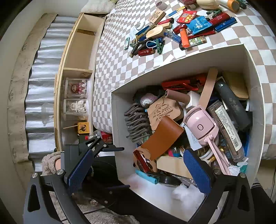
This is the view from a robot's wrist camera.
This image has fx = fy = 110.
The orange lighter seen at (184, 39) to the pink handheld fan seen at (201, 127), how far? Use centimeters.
23.4 centimeters
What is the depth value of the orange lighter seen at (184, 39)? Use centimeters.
20.2 centimeters
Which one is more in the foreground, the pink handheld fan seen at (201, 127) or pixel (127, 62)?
The pink handheld fan seen at (201, 127)
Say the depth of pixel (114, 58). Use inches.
20.7 inches
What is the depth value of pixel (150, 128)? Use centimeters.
25.3 centimeters
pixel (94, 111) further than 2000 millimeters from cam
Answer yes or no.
No
